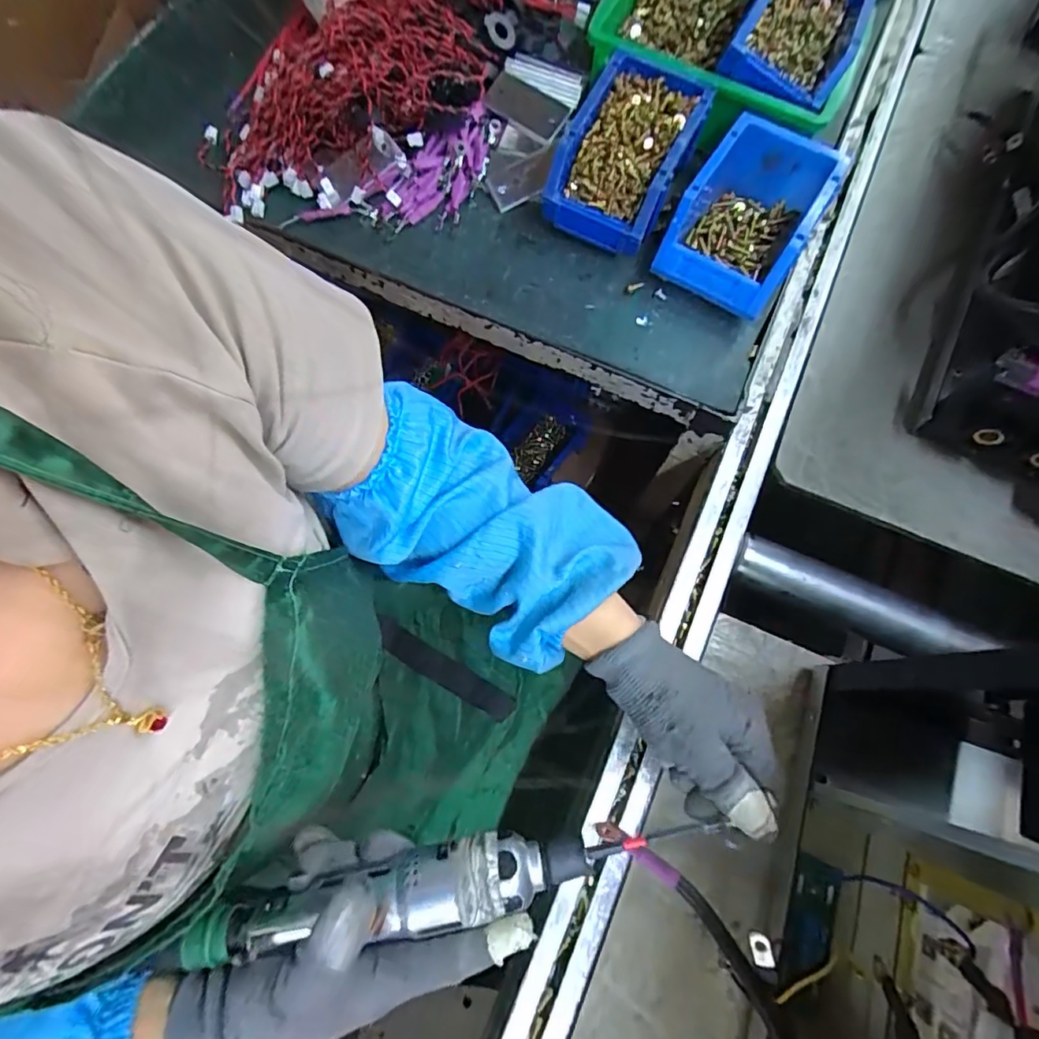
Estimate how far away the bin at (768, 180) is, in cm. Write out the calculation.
Edges: (795, 133), (697, 296)
Actual size parallel to the image plane ≈ 17.4 cm
Size in the image = √((795 − 697)² + (296 − 133)²) = 190 px
Focal length ≈ 540 px
Depth = focal length × actual size ÷ size in the image = 540 × 17.4 ÷ 190 = 49.5 cm
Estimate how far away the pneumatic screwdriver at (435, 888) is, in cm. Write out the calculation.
Edges: (202, 942), (626, 849)
Actual size parallel to the image plane ≈ 23.3 cm
Size in the image = √((626 − 202)² + (942 − 849)²) = 434 px
Depth = focal length × actual size ÷ size in the image = 540 × 23.3 ÷ 434 = 29.0 cm
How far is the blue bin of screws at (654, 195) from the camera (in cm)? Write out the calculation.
Edges: (665, 71), (577, 239)
Actual size parallel to the image plane ≈ 18.3 cm
Size in the image = √((665 − 577)² + (239 − 71)²) = 190 px
Depth = focal length × actual size ÷ size in the image = 540 × 18.3 ÷ 190 = 52.0 cm
